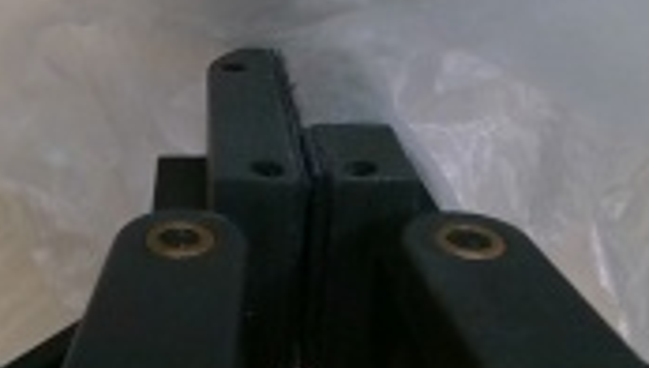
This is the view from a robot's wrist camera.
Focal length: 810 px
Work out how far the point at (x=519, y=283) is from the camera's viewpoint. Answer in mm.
74
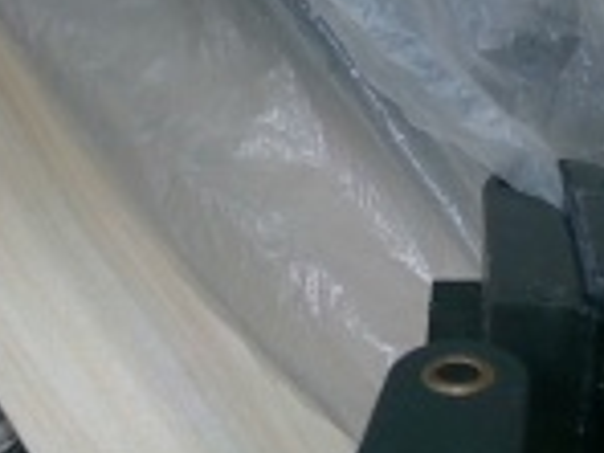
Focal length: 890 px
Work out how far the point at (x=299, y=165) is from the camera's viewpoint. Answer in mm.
235
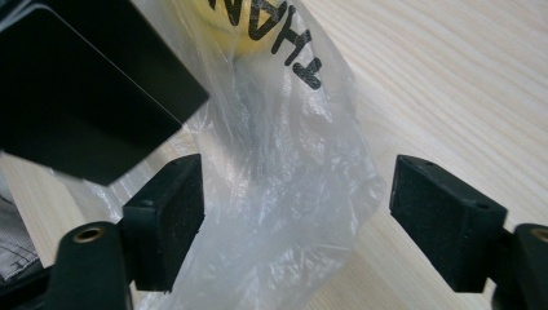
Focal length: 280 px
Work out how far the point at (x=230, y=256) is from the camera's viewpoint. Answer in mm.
197
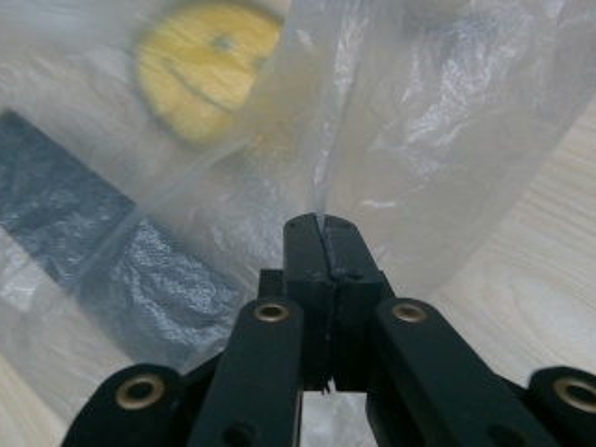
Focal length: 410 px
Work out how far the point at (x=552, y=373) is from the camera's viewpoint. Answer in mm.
62
